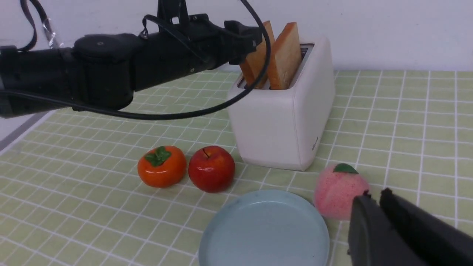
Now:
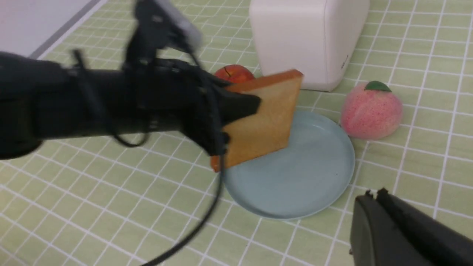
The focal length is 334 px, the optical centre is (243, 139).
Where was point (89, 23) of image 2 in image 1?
hidden
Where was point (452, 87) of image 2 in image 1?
[414, 167]
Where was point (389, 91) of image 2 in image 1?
[356, 173]
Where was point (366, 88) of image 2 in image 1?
[334, 171]
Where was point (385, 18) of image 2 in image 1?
[351, 102]
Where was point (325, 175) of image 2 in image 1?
[302, 256]
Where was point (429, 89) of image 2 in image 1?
[394, 168]
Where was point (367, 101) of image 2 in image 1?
[336, 183]
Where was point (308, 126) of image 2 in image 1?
[284, 205]
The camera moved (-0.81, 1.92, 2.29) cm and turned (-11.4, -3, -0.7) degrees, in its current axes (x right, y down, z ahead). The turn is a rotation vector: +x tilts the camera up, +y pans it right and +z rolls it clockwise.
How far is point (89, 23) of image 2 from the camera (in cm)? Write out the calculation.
Same point in image 1: hidden, so can't triangulate
Estimated depth ≈ 103.0 cm
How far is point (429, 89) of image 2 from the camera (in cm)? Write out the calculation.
Same point in image 1: (394, 168)
Lens distortion: small
Without the rotation = (394, 168) rotated by (11.4, 3, 0.7) degrees = (416, 103)
Shift in y = 103 - 89 = 14 px
Pixels from centre = 103 - 139 = -36 px
Depth = (focal length · move down - pixels from centre · move ahead) / shift = (334 · 1.92 - (-36) · 2.29) / 14 = (641.28 - (-82.44)) / 14 = 723.72 / 14 = 51.7 cm
